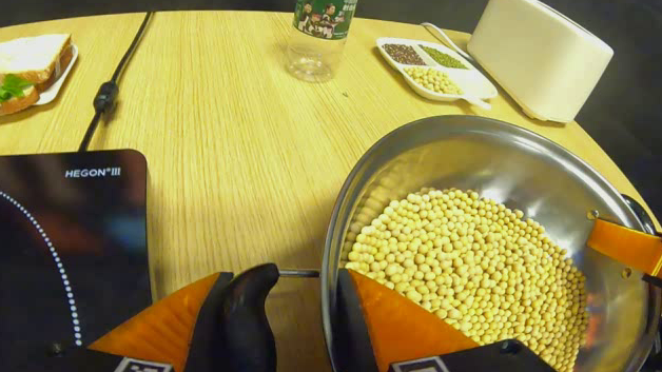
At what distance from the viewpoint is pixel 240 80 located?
335mm

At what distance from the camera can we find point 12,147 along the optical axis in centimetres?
19.2

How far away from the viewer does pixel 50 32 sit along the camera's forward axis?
0.320 metres

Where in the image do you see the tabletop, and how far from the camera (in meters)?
[228,109], 0.298 meters

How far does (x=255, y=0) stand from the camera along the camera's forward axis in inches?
18.97

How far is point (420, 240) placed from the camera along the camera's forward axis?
0.229 m

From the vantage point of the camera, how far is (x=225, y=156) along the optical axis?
25.8 cm

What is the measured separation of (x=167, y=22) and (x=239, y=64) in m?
0.175

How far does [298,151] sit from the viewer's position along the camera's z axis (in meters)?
0.284

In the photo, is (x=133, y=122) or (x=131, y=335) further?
(x=133, y=122)

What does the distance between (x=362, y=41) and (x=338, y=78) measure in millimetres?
153

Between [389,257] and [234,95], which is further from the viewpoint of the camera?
[234,95]

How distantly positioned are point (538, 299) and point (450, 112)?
0.912 ft

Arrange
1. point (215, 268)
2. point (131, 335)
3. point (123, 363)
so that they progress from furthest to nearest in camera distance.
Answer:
point (215, 268) → point (131, 335) → point (123, 363)

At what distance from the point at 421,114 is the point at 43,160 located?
0.369 meters

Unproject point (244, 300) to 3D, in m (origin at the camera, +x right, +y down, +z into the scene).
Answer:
(-0.031, 0.052, 0.121)

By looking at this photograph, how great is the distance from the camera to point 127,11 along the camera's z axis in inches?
16.86

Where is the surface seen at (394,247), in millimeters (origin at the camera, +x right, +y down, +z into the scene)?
(43, 47, 220)
